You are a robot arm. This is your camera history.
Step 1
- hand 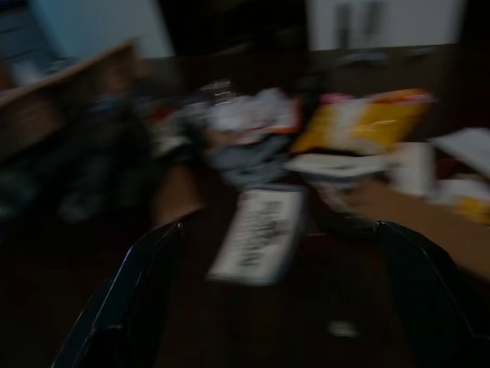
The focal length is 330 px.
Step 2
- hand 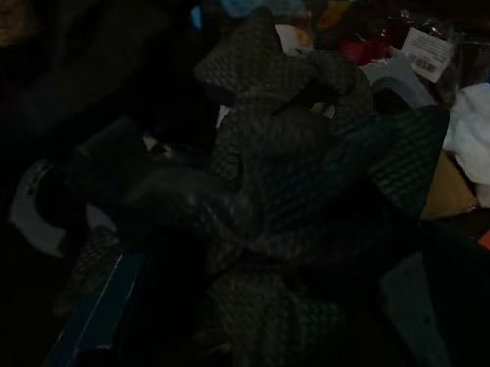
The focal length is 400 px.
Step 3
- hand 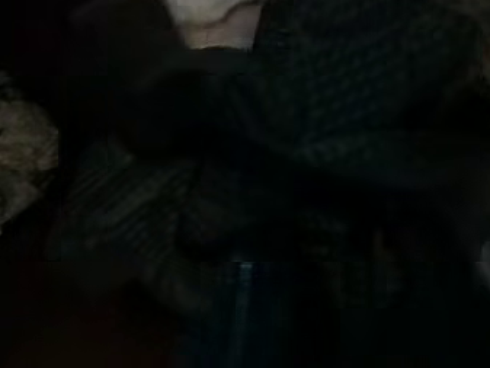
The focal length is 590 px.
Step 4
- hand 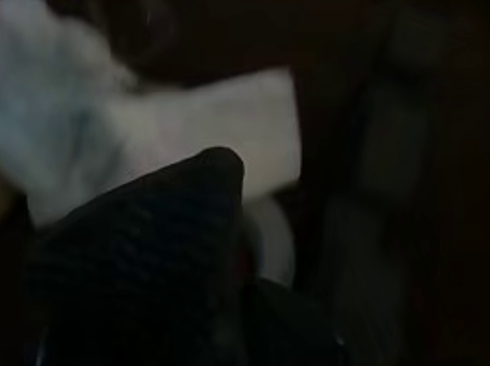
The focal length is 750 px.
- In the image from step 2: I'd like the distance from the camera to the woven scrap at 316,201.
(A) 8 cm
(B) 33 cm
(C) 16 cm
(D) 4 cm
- (A)
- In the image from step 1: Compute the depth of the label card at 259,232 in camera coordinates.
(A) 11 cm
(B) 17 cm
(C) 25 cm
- (C)
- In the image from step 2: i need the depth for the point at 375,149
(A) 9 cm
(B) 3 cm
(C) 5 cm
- (A)
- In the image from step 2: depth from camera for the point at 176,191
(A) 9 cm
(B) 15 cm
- (A)
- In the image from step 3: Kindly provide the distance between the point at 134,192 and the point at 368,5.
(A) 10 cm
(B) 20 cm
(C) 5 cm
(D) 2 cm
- (C)
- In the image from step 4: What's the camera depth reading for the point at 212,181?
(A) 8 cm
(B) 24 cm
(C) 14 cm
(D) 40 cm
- (A)
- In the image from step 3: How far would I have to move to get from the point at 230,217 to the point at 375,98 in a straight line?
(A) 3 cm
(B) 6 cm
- (A)
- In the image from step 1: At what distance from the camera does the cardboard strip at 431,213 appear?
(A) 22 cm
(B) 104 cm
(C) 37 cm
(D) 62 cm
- (A)
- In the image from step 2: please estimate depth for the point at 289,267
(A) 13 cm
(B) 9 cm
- (B)
